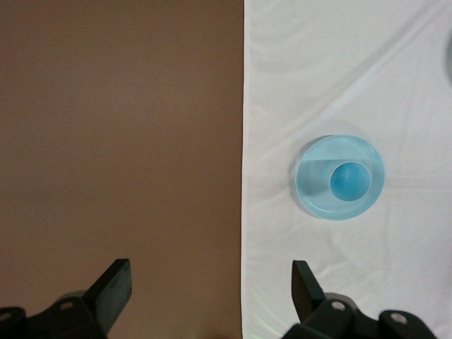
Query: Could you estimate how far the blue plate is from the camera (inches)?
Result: 22.3 in
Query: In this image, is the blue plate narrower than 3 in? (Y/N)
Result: N
